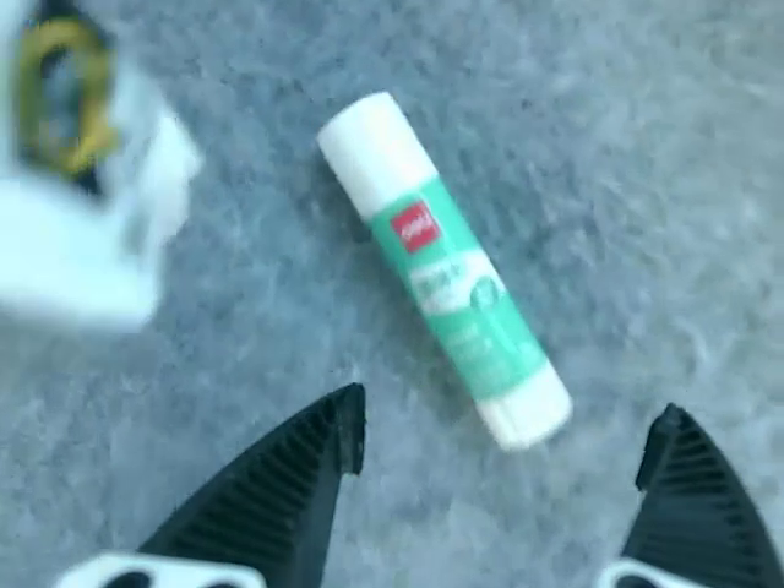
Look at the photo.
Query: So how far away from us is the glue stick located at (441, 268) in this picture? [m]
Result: Roughly 0.127 m.
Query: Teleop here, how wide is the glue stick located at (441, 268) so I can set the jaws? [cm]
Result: Around 2.0 cm, I'd say.
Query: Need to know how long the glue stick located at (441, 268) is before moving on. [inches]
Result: Around 3.5 in long.
